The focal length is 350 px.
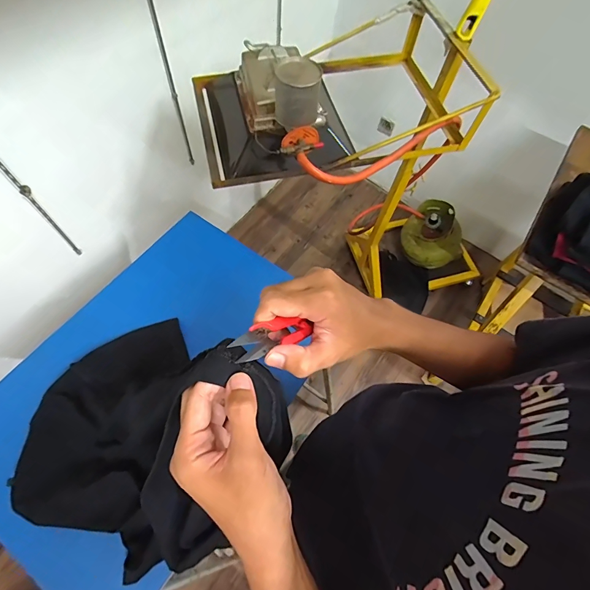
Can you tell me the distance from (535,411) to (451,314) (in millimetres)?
1567

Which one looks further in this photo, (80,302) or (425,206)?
(425,206)

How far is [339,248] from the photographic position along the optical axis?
5.956 ft

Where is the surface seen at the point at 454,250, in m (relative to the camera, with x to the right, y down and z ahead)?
(0.710, -0.198, 1.563)

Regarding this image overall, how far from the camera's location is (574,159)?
1002 mm

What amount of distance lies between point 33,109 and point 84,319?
524 millimetres

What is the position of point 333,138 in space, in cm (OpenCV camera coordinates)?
(8.8, -35.3, 79.2)

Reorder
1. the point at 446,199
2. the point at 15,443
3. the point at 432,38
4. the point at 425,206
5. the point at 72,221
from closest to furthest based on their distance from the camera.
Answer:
1. the point at 15,443
2. the point at 432,38
3. the point at 72,221
4. the point at 425,206
5. the point at 446,199

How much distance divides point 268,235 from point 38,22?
112.4 cm

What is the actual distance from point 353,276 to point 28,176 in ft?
4.313

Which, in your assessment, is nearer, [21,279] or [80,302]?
[21,279]

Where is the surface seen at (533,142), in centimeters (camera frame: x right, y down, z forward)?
(92.1, -58.9, 135.4)

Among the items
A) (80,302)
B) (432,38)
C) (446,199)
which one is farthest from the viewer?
(446,199)

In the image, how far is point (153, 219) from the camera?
4.187 feet

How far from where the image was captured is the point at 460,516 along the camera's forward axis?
0.241m

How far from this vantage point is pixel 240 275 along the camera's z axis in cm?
90.1

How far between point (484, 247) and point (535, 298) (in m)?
0.531

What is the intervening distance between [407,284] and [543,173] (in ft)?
2.331

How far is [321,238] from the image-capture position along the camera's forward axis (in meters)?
1.815

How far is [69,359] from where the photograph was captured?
0.815 m

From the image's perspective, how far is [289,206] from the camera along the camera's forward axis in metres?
1.850

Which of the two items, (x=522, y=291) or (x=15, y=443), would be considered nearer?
(x=15, y=443)

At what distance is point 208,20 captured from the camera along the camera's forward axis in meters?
1.298
